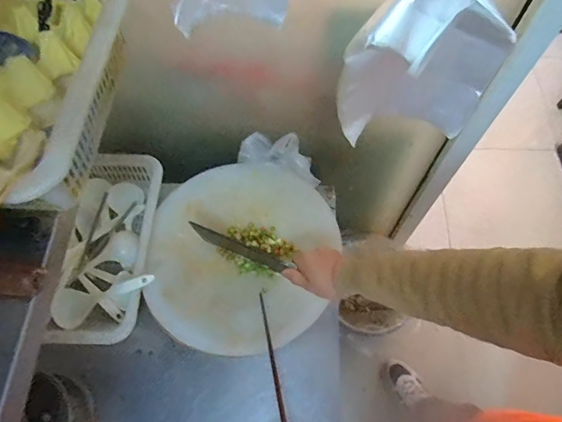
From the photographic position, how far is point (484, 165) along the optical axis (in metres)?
1.774

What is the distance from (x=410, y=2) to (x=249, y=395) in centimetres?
65.8

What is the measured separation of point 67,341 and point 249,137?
0.475 metres

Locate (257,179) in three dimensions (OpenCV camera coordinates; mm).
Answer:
(-46, -62, 793)

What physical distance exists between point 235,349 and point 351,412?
88.5 cm

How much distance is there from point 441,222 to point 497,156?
53.1cm

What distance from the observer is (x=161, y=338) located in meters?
0.741

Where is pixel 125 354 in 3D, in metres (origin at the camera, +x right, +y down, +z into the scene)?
(-0.275, 0.256, 0.728)

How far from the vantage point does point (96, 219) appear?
80.8cm

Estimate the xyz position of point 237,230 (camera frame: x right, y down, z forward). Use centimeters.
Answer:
(-8.3, 3.8, 77.5)

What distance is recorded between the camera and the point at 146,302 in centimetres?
72.7

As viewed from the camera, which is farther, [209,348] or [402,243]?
[402,243]

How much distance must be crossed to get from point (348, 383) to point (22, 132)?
135.8 cm

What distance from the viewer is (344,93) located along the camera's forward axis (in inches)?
24.15

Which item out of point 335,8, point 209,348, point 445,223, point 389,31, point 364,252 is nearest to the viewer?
point 389,31

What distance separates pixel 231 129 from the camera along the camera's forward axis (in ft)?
2.627

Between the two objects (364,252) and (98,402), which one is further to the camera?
(364,252)

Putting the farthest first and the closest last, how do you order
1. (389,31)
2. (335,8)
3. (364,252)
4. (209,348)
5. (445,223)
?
1. (445,223)
2. (364,252)
3. (209,348)
4. (335,8)
5. (389,31)

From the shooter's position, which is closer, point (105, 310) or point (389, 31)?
point (389, 31)

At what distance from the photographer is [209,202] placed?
0.777 m

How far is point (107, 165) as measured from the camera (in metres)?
0.802

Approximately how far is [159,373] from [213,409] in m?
0.116

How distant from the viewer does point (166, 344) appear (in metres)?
0.740
